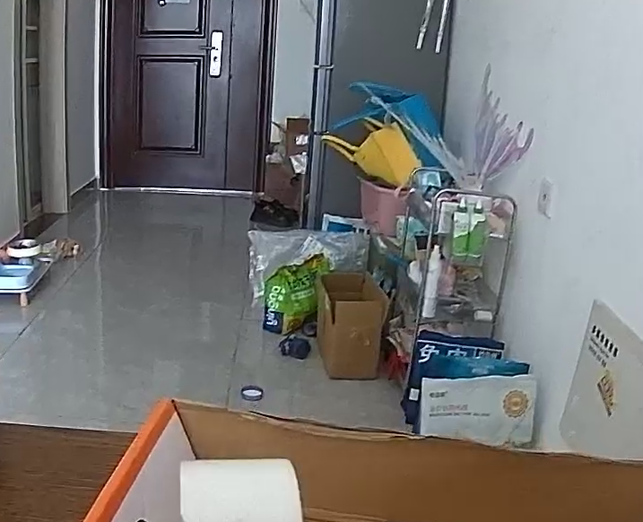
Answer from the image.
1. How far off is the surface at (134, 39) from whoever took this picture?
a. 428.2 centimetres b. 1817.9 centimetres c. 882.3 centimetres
a
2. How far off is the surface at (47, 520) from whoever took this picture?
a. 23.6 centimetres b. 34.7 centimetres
b
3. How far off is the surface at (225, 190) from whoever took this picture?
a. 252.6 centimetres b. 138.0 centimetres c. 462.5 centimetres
c
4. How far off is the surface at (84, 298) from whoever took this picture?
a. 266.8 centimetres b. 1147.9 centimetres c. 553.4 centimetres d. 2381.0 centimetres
a
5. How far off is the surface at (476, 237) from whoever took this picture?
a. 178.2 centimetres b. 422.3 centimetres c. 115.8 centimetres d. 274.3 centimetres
a
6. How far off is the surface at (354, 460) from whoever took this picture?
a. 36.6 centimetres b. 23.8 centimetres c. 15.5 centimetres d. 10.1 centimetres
a
